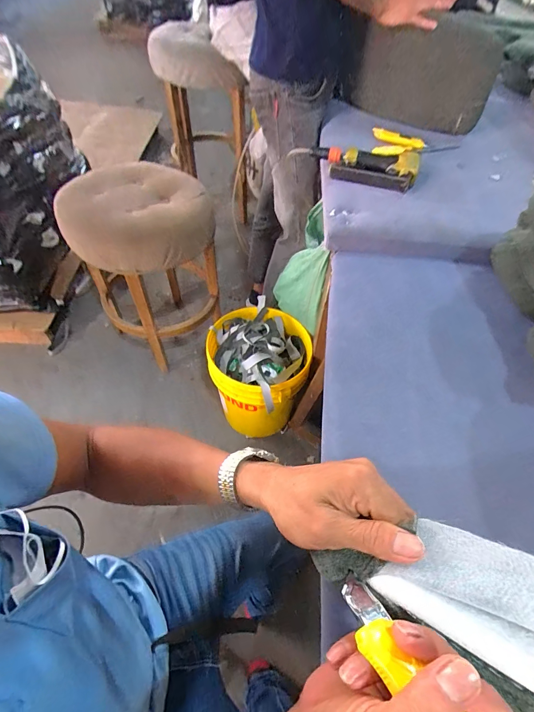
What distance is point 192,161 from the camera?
2230mm

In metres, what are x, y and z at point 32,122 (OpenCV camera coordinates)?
(-0.963, -0.927, 1.664)

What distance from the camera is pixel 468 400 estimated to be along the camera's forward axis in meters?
0.51

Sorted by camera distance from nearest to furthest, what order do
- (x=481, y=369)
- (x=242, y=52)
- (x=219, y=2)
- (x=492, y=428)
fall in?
(x=492, y=428) → (x=481, y=369) → (x=219, y=2) → (x=242, y=52)

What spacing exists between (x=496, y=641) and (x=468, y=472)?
0.961 feet

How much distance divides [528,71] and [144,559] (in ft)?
5.83

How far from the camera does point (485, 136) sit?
1.04 meters

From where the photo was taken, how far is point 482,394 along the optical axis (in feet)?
1.68

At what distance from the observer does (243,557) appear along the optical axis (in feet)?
1.87

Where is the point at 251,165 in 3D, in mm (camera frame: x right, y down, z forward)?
(-64, -932, 1948)

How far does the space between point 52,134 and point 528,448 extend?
2.16 meters

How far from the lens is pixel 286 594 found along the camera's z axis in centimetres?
55.9

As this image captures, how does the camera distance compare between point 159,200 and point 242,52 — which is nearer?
point 159,200

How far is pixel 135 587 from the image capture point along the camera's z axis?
1.522 ft

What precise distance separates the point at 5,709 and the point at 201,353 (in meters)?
1.37

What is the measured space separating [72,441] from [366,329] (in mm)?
455

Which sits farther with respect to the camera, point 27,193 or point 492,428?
point 27,193

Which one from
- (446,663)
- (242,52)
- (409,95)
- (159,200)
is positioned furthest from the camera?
(242,52)

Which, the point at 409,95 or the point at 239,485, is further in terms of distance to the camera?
the point at 409,95

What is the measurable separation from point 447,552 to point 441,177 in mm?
910

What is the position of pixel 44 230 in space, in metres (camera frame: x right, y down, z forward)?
(-0.978, -0.520, 1.699)

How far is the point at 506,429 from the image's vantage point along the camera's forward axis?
18.74 inches

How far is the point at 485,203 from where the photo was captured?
2.773 ft
